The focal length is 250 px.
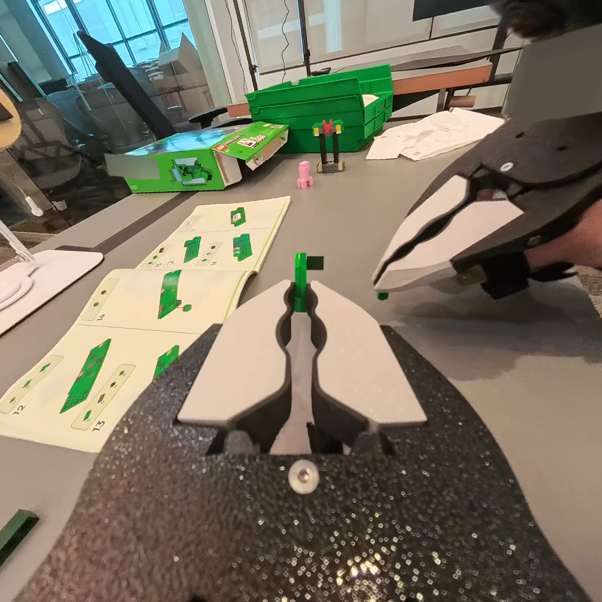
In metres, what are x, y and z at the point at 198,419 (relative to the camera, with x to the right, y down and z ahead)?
(-0.026, 0.030, 0.063)

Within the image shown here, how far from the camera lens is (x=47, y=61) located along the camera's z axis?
358.7 cm

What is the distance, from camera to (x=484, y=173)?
6.31 inches

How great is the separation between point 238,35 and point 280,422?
4728 mm

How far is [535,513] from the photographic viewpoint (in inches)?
4.68

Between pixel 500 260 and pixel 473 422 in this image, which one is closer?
pixel 473 422

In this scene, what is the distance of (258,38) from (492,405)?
479.1 cm

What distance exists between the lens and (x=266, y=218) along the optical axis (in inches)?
15.17

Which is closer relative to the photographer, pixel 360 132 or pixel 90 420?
pixel 90 420

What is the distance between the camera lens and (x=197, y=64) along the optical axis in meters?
3.342

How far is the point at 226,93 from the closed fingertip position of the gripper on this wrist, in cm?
465.2

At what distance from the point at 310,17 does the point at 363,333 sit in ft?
15.034

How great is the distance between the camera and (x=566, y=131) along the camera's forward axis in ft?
0.428

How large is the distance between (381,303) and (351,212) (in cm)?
18.7

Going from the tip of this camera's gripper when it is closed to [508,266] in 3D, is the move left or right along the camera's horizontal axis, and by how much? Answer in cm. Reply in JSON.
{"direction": "right", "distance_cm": 12.5}

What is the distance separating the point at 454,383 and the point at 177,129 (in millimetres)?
4486

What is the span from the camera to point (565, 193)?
12.2 cm

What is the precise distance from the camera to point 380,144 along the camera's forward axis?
52.2 cm

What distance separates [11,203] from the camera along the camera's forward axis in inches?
109.87

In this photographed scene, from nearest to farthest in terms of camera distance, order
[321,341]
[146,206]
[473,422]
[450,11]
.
1. [473,422]
2. [321,341]
3. [146,206]
4. [450,11]

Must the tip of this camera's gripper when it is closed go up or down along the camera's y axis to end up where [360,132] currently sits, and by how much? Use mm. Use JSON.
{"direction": "up", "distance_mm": 344}

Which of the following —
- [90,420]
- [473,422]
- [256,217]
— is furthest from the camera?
[256,217]

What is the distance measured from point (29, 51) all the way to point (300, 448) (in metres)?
6.125

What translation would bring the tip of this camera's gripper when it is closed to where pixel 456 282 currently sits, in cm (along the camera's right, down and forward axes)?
(10.7, -0.4, 3.0)

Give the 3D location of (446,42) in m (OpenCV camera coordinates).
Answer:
(1.630, -2.910, 2.840)

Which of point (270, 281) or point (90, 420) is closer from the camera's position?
point (90, 420)

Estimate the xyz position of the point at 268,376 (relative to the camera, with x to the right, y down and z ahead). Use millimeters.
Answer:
(-10, 22, 75)
